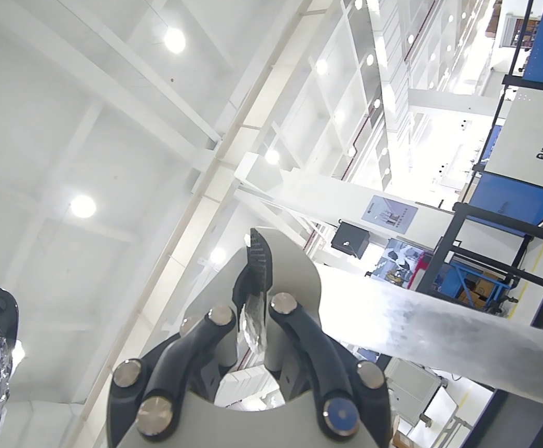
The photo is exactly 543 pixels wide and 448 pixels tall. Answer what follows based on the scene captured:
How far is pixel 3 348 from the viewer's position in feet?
0.84

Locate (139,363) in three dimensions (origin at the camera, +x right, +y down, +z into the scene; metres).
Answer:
(-0.038, 0.041, 0.068)

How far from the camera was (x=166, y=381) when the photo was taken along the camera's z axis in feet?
0.20

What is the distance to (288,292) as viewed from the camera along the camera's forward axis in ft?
0.32

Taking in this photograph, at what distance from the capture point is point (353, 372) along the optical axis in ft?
0.23

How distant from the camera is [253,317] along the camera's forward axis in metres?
0.11

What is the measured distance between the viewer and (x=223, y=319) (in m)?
0.08

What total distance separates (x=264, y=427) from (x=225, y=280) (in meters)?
0.06

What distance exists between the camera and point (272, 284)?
98mm

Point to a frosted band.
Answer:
(479, 338)

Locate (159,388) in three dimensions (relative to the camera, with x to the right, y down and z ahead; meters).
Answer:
(-0.029, 0.042, 0.060)

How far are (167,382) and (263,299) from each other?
51 millimetres

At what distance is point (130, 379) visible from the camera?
0.209 feet
